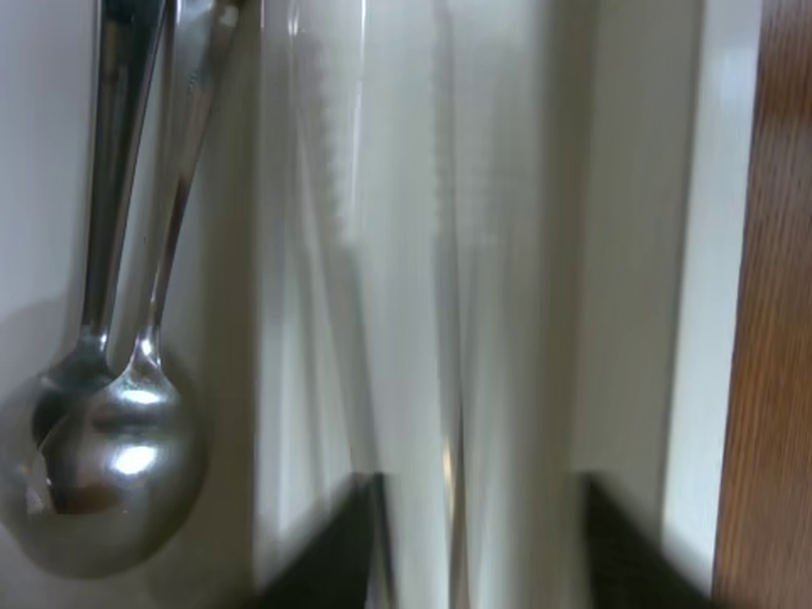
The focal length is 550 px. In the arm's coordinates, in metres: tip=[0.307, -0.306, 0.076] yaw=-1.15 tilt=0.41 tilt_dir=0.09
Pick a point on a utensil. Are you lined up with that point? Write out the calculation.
Utensil: at (119, 467)
Going straight down, the gripper lands at: (444, 393)
Offset right in the picture ~ -0.092 m
Offset up in the picture ~ -0.017 m
Picture right, in the arm's axes = (cos(yaw), sin(yaw)) = (cos(-1.15), sin(-1.15)) = (0.408, -0.913)
Picture up, in the arm's axes = (-sin(yaw), cos(yaw)) = (0.913, 0.408)
Move = offset right * picture right + offset up * picture up = -0.092 * (0.408, -0.913) + (-0.017) * (0.913, 0.408) = (-0.053, 0.077) m
Goal = tip + move = (0.307, -0.306) + (-0.053, 0.077) = (0.254, -0.229) m
Distance to move = sqrt((-0.053)**2 + 0.077**2) = 0.093 m
Lined up (within 0.02 m)? 0.093 >= 0.02, so no
